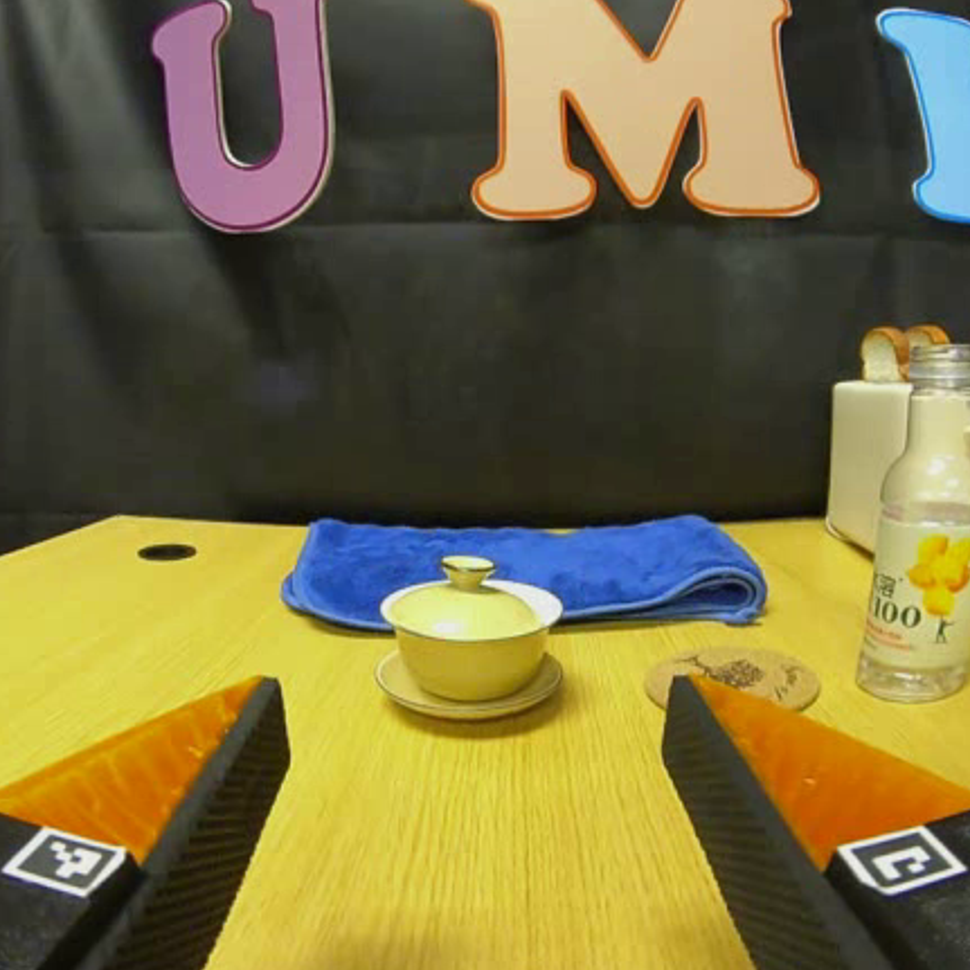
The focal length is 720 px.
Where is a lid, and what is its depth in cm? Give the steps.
Pixel: (471, 611)
Endpoints: (390, 596), (521, 596)
Size in the image = 521 - 390 = 131 px
Physical size ~ 5.9 cm
Distance from the camera = focal length * physical size / size in the image = 720 * 5.9 / 131 = 32.4 cm
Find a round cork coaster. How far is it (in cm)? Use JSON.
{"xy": [761, 674], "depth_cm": 31.7}
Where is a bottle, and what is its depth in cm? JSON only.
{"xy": [941, 475], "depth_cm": 27.9}
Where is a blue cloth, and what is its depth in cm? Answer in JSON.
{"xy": [631, 572], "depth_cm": 44.4}
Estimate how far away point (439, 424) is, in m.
0.680
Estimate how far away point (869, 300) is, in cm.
63.7
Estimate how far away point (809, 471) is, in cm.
66.1
